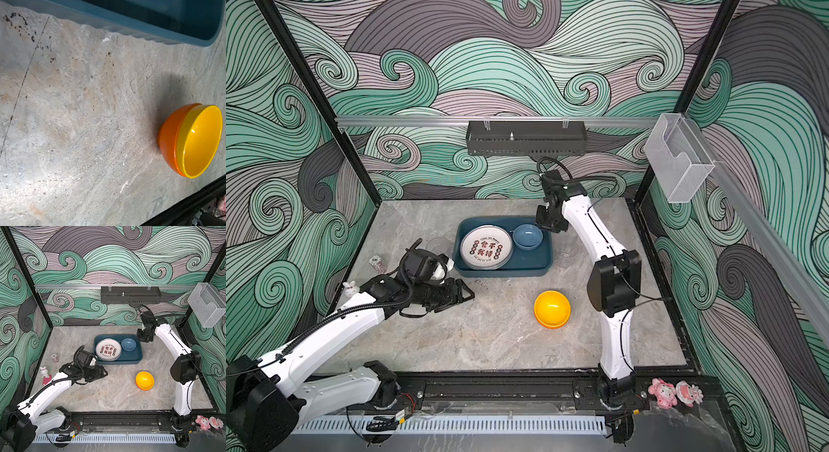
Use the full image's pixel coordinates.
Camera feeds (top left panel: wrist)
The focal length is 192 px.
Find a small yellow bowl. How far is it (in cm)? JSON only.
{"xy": [201, 140], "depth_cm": 34.0}
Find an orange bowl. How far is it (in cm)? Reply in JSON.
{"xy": [169, 139], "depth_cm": 29.0}
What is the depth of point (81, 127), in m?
0.24
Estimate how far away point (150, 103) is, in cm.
31.9
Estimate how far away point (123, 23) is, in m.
0.17
